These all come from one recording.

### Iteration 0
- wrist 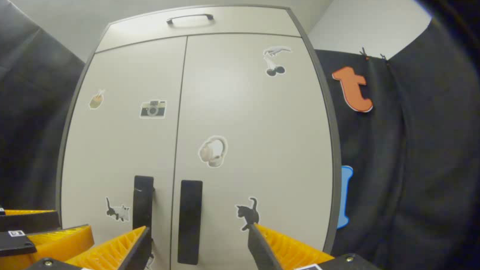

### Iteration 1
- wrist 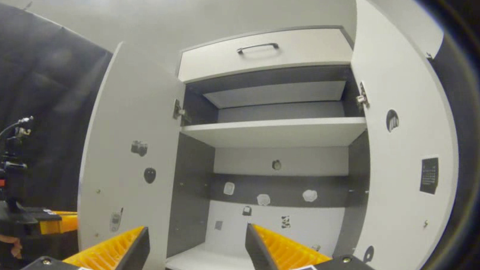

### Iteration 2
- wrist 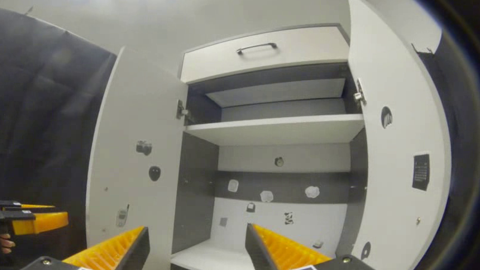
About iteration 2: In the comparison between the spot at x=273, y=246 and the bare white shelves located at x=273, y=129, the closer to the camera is the spot at x=273, y=246.
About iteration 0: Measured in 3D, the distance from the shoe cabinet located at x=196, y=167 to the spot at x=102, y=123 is 214 mm.
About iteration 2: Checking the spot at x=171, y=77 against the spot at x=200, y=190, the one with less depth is the spot at x=171, y=77.
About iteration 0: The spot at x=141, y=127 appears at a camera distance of 294 mm.
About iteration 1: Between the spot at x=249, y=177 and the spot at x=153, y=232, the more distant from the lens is the spot at x=249, y=177.
